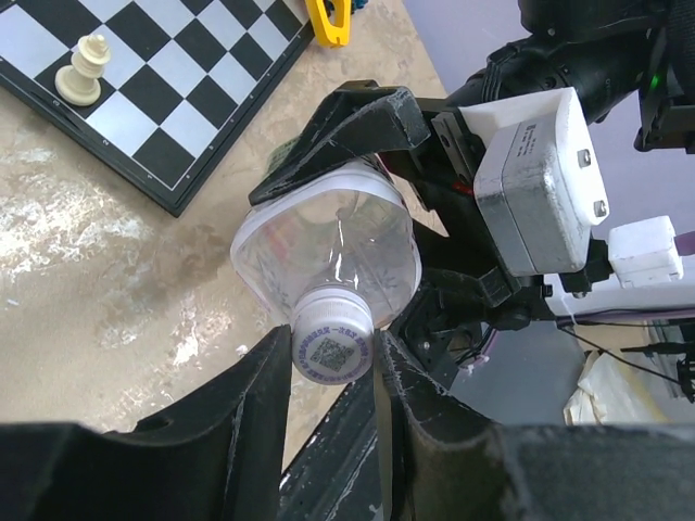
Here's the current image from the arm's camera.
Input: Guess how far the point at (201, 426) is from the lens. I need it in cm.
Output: 6.8 cm.
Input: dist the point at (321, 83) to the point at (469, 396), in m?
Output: 0.437 m.
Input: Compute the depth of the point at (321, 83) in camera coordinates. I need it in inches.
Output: 18.9 in.
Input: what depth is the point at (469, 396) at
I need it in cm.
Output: 56.5 cm.
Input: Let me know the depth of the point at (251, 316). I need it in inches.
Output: 14.7 in.
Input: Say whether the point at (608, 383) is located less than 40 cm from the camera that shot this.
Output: No.
